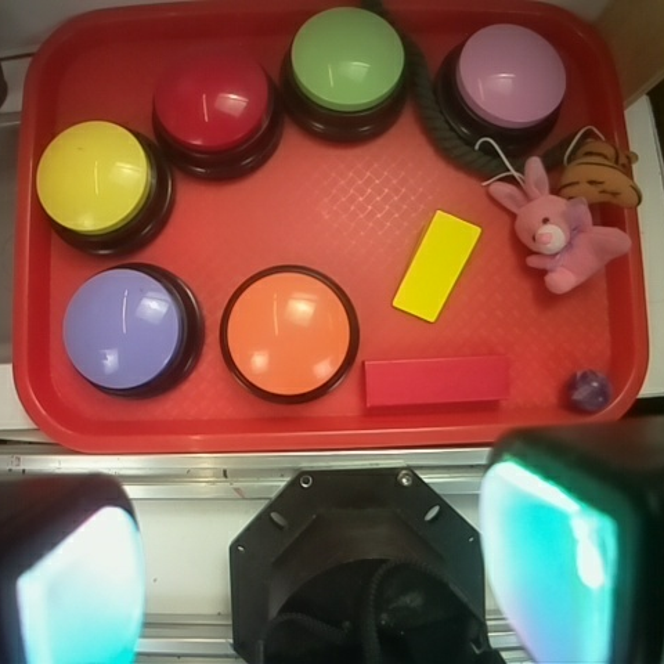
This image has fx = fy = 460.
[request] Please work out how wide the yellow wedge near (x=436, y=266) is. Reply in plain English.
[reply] The real width of the yellow wedge near (x=436, y=266) is roughly 1.2 inches.
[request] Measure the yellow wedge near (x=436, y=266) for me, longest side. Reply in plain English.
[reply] The overall length of the yellow wedge near (x=436, y=266) works out to 2.6 inches.
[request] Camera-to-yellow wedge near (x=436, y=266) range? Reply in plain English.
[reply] The yellow wedge near (x=436, y=266) has a depth from the camera of 11.2 inches.
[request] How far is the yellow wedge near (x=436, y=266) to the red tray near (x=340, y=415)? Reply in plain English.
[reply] The actual distance between the yellow wedge near (x=436, y=266) and the red tray near (x=340, y=415) is close to 4.4 inches.
